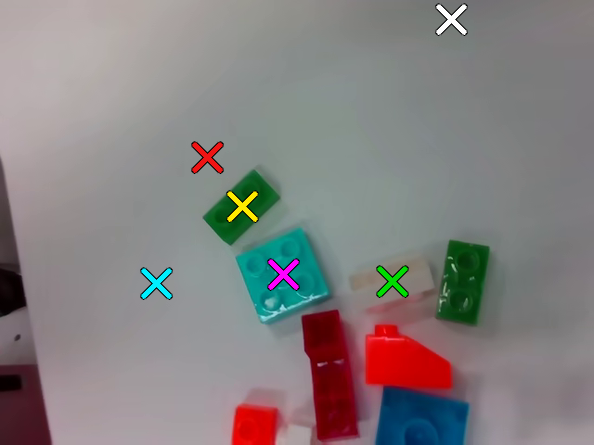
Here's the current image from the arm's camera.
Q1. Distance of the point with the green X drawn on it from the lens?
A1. 8.7 inches

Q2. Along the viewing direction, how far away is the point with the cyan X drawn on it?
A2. 10.0 inches

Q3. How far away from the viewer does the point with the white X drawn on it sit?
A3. 9.9 inches

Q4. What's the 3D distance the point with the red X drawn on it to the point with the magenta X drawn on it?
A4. 2.7 inches

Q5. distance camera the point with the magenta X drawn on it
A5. 9.2 inches

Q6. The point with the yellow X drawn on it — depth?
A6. 9.6 inches

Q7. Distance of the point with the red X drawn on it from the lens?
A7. 10.3 inches

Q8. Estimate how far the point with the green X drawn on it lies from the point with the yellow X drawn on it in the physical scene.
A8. 2.8 inches

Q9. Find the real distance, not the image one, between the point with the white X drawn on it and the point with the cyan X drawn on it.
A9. 7.0 inches

